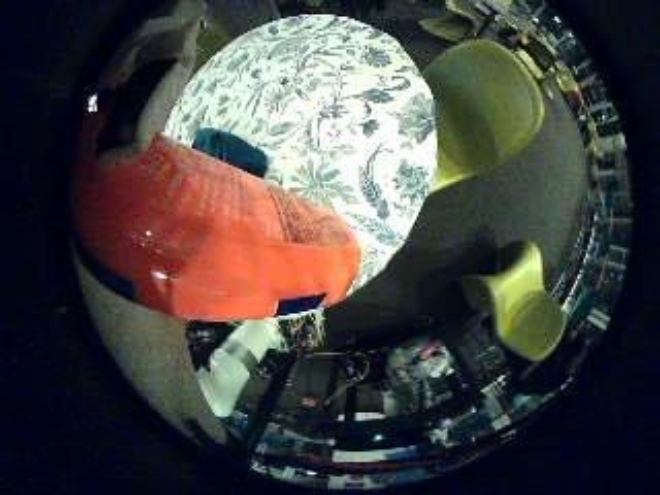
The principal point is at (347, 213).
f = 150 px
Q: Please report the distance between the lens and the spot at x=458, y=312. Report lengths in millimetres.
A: Around 1014 millimetres.
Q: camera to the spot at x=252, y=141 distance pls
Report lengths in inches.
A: The camera is 11.3 inches from the spot at x=252, y=141.
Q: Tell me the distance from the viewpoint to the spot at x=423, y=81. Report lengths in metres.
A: Roughly 0.264 metres.
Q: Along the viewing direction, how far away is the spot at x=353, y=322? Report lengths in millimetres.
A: That's 1070 millimetres.
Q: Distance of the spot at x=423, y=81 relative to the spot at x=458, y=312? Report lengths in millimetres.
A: About 1626 millimetres, straight-line.
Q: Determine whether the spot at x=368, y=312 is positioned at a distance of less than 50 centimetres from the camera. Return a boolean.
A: false
